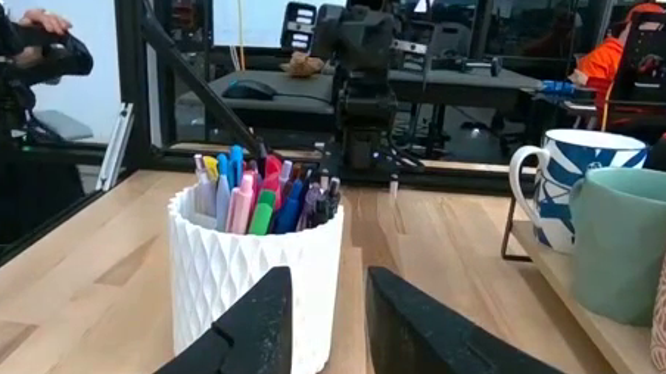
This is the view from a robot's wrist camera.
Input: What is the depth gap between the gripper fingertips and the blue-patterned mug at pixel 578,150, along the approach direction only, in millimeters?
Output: 315mm
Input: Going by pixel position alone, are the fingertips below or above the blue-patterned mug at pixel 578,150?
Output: Below
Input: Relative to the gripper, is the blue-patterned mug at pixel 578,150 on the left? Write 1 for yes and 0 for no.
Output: 0
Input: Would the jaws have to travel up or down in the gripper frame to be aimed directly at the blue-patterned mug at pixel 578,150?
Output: Down
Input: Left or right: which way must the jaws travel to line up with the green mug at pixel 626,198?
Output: Right
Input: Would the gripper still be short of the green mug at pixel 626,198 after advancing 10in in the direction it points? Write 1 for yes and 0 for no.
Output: 0
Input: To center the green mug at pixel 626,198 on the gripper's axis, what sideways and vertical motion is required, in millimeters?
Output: Right by 222mm; down by 55mm
